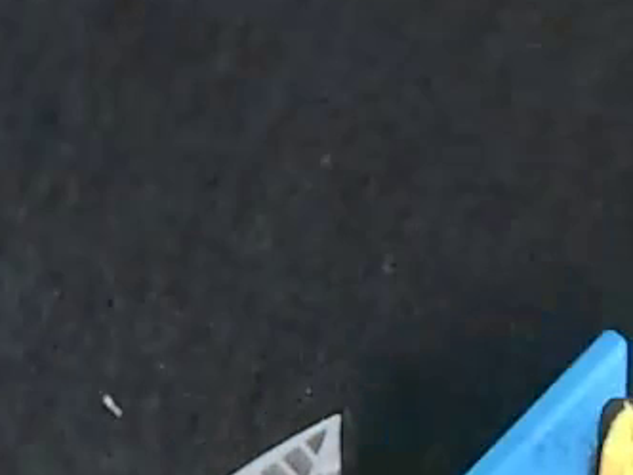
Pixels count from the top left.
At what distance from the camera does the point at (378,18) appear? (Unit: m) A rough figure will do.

0.12 meters

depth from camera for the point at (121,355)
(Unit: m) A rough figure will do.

0.13 meters

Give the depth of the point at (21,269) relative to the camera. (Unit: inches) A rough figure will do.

5 inches

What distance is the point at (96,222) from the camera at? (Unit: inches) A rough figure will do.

5 inches

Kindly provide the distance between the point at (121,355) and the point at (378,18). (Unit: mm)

60 millimeters

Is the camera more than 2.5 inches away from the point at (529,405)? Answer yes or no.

Yes

